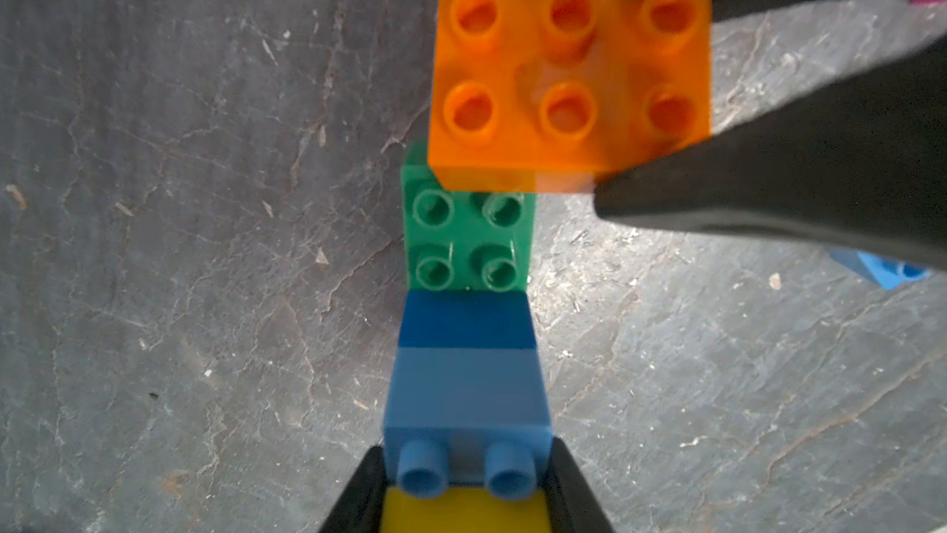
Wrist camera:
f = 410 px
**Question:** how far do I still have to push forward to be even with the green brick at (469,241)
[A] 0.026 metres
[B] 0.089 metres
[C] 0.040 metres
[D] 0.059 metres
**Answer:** [A] 0.026 metres

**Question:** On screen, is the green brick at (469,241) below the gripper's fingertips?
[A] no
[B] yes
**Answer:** [A] no

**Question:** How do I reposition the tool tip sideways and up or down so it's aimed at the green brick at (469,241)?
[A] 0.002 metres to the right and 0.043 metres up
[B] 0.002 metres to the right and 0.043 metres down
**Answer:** [A] 0.002 metres to the right and 0.043 metres up

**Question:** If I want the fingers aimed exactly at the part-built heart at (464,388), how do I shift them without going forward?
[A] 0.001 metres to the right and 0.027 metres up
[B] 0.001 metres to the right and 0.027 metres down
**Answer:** [A] 0.001 metres to the right and 0.027 metres up

